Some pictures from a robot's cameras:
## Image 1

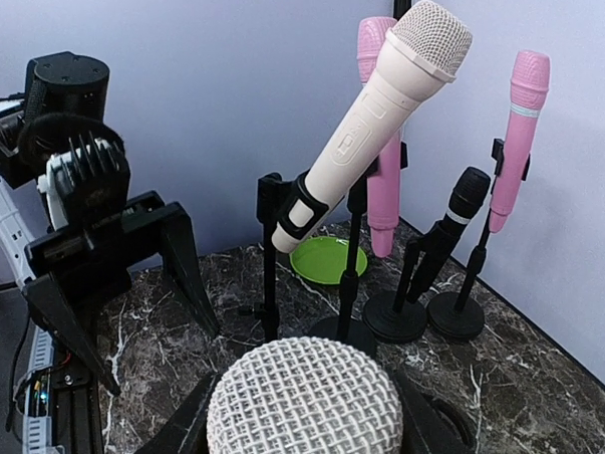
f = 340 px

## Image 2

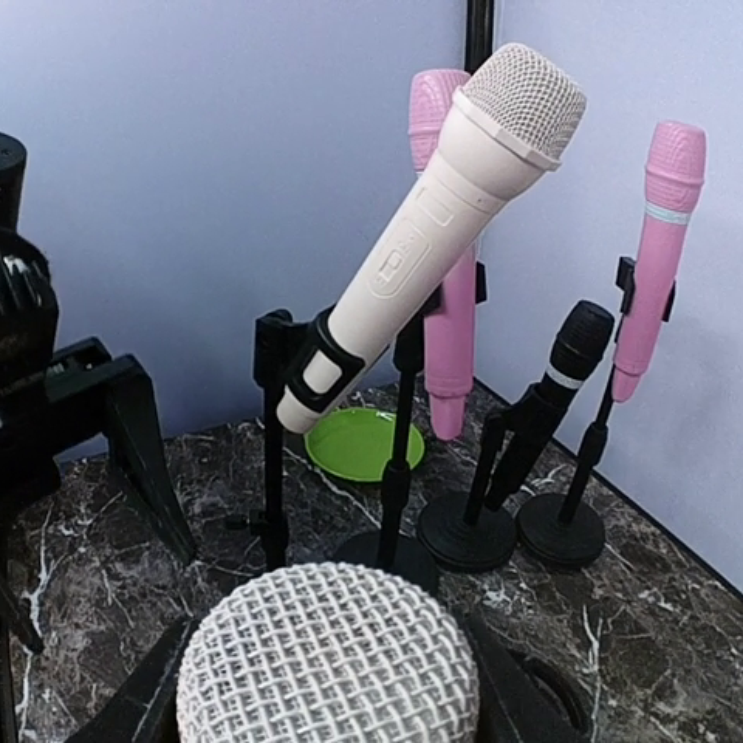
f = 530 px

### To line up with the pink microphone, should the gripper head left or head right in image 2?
right

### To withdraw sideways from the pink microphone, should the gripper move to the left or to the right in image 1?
left

